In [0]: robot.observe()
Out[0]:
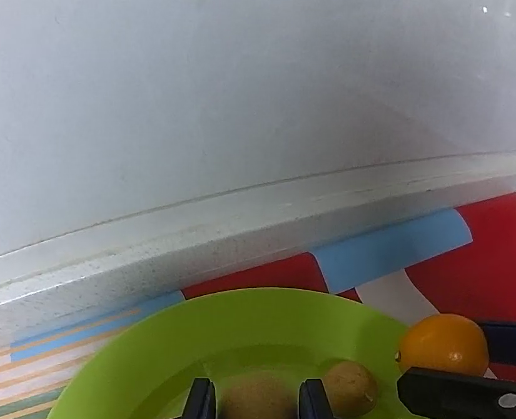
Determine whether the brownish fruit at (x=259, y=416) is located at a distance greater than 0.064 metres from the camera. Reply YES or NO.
YES.
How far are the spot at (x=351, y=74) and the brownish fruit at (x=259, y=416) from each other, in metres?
Looks like 0.187 metres.
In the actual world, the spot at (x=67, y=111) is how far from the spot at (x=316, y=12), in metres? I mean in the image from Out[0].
My estimate is 0.129 metres.
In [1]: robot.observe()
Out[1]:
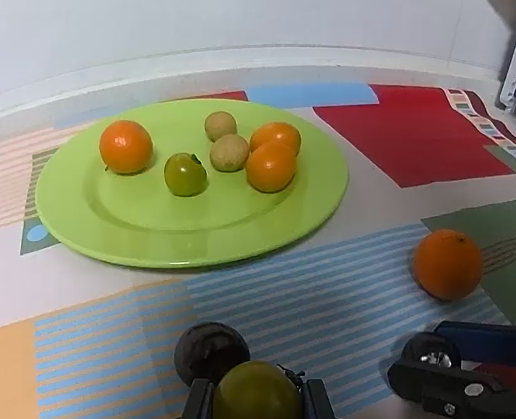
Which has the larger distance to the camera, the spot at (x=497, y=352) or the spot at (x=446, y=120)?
The spot at (x=446, y=120) lies farther out.
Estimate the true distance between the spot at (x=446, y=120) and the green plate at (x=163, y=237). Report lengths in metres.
Approximately 0.372 metres.
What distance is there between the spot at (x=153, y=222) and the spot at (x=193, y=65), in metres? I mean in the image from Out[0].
~0.086 metres
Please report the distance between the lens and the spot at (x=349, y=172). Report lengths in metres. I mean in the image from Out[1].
It's roughly 0.298 metres from the lens.
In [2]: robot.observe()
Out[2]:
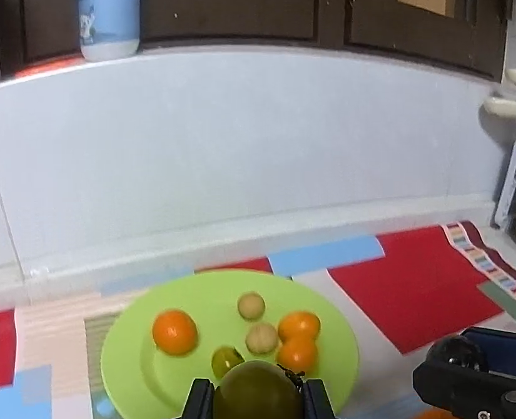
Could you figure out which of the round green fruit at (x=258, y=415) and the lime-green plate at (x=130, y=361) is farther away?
The lime-green plate is further away.
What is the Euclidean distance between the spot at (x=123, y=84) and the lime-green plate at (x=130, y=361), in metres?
The distance is about 0.248 metres.
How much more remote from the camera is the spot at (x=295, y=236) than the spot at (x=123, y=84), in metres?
by 0.123 metres
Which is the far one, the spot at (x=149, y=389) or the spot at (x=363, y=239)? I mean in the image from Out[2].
The spot at (x=363, y=239) is farther.
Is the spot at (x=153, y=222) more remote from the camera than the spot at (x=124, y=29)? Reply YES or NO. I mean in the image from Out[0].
YES.
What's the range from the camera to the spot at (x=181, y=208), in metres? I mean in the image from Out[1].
About 0.243 metres.
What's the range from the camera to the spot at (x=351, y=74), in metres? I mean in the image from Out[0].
Close to 0.211 metres.
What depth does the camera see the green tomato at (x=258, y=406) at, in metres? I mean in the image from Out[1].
Its depth is about 0.097 metres.
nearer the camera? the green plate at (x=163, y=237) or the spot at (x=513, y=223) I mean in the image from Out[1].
Closer: the green plate at (x=163, y=237)
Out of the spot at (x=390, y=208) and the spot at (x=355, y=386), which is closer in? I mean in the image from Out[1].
The spot at (x=355, y=386) is the nearer one.
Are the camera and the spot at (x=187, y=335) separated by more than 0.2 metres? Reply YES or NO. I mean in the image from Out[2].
YES.
